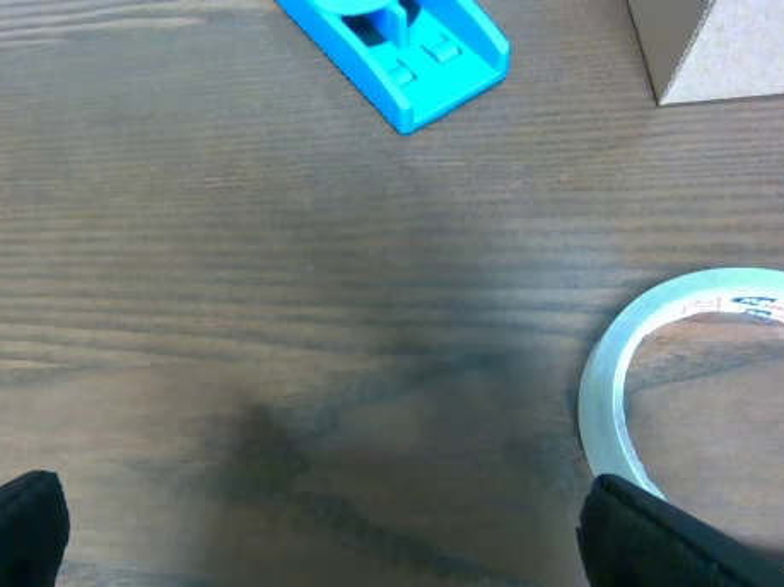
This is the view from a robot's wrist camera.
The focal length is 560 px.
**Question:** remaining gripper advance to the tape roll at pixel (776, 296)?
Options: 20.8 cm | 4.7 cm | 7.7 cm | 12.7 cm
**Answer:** 7.7 cm

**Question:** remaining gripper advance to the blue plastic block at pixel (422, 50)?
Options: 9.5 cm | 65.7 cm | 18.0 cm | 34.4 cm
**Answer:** 18.0 cm

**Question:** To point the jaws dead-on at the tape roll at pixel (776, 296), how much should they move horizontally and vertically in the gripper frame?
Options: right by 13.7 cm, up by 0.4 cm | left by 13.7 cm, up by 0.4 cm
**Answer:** right by 13.7 cm, up by 0.4 cm

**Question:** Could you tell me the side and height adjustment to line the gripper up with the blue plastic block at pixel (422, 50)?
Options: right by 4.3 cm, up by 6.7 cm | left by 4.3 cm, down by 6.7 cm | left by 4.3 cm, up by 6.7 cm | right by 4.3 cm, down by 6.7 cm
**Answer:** right by 4.3 cm, up by 6.7 cm

